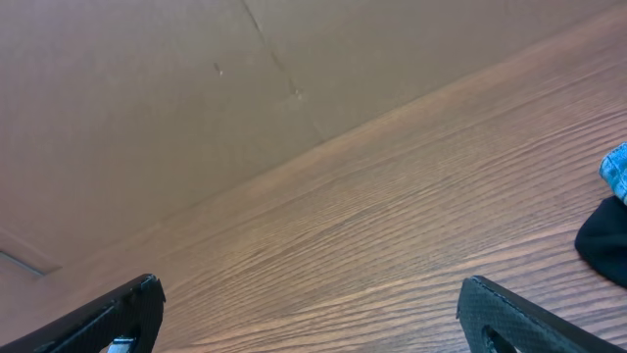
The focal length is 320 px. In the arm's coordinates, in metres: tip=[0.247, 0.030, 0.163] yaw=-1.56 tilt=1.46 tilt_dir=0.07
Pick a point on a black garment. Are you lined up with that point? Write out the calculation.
Black garment: pixel (602, 235)
Going straight down, the gripper lands: below the picture
Offset right in the picture ≈ 0.144 m
Offset up in the picture ≈ 0.106 m
Picture right, in the arm's axes = (cos(yaw), sin(yaw)) = (cos(-1.56), sin(-1.56)) = (0.011, -1.000)
Picture up, in the arm's axes = (-sin(yaw), cos(yaw)) = (1.000, 0.011)
Move = offset right * picture right + offset up * picture up = 0.144 * (0.011, -1.000) + 0.106 * (1.000, 0.011) = (0.108, -0.143) m
Goal = tip + move = (0.247, 0.030) + (0.108, -0.143) = (0.355, -0.113) m
Distance to move = sqrt(0.108^2 + (-0.143)^2) = 0.179 m
Lined up (within 0.02 m)? 0.179 >= 0.02, so no
